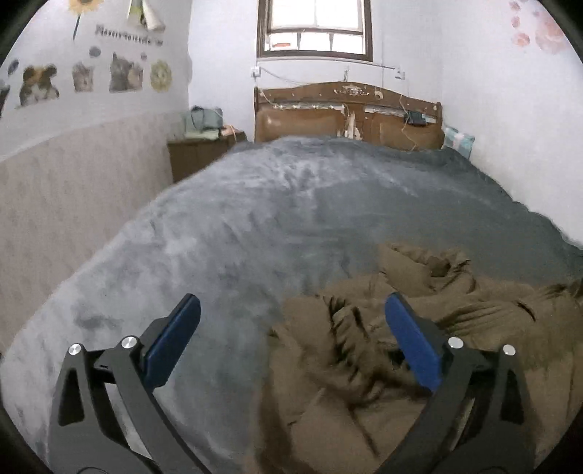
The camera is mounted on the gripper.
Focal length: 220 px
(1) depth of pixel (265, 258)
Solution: Approximately 1.4 feet.
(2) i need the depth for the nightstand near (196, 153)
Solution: The depth is 5.6 feet.
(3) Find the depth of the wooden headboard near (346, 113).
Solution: Close to 5.6 feet.
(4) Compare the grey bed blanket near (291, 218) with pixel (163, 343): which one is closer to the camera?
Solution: Pixel (163, 343), I think.
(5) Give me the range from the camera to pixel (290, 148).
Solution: The camera is 4.6 feet from pixel (290, 148).
